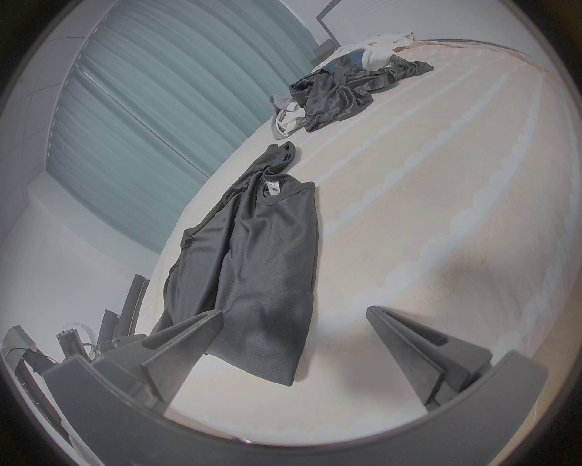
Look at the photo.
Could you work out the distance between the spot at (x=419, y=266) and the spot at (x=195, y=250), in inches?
Somewhere around 17.2in.

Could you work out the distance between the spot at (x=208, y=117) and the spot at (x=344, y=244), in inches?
Somewhere around 66.4in.

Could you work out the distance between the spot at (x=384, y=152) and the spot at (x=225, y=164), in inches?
Somewhere around 42.4in.

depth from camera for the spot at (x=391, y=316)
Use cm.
It's 7.6cm away.

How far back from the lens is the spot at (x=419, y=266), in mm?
The spot at (x=419, y=266) sits about 83mm away.

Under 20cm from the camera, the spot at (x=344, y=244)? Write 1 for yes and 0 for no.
1

